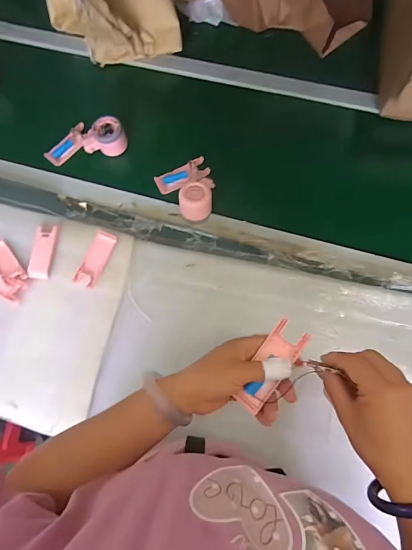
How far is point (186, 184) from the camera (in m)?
0.598
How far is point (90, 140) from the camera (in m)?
0.656
